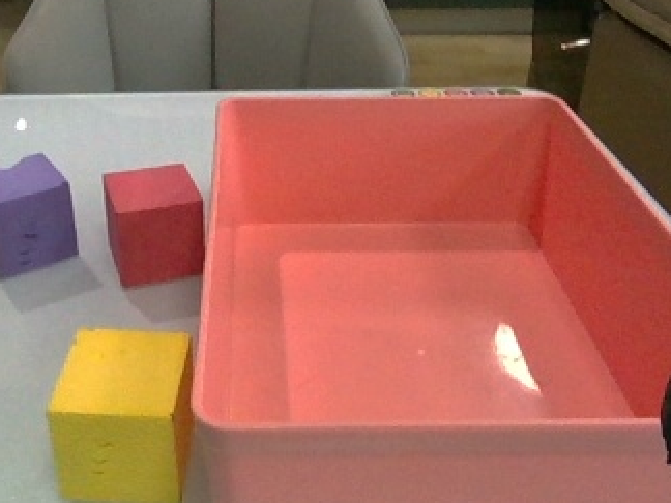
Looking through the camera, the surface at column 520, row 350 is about 53.0 cm away.
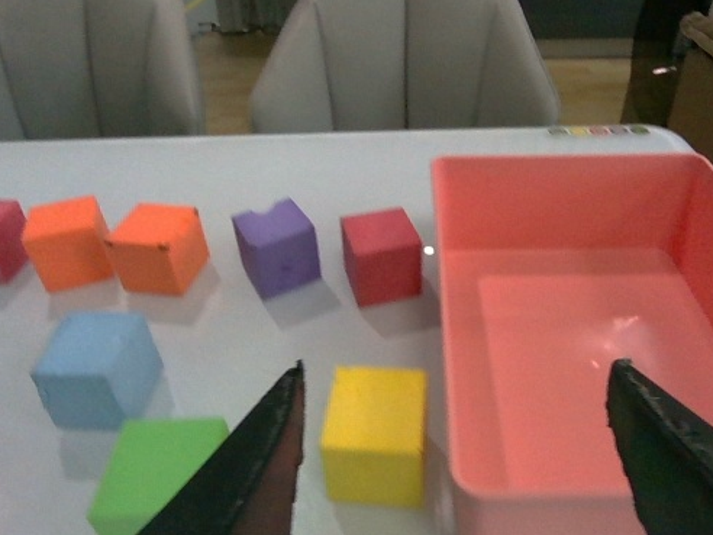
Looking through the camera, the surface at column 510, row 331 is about 51.1 cm away.
